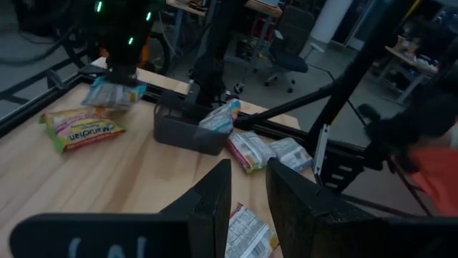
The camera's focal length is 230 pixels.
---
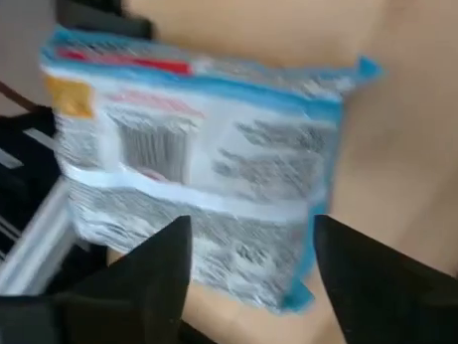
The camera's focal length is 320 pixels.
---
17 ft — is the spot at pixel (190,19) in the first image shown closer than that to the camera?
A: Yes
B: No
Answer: A
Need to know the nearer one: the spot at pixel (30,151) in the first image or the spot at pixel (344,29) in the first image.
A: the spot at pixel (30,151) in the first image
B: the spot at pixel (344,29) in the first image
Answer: A
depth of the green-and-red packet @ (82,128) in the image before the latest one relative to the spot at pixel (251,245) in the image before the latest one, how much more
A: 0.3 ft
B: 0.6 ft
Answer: A
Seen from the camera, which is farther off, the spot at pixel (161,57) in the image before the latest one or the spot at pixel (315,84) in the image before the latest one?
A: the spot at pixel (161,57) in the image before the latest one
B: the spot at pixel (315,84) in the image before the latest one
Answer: B
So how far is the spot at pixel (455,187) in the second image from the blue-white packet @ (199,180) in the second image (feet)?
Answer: 0.3 ft
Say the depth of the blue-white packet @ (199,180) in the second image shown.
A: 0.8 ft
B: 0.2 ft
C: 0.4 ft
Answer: C
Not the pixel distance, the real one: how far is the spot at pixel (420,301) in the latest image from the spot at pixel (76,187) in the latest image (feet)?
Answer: 0.5 ft
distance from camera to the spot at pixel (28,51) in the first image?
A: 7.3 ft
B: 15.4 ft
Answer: A
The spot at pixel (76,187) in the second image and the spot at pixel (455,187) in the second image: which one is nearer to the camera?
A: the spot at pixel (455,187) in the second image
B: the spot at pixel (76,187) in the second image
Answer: A
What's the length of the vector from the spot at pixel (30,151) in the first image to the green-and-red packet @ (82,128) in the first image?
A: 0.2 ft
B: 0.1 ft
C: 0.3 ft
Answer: C
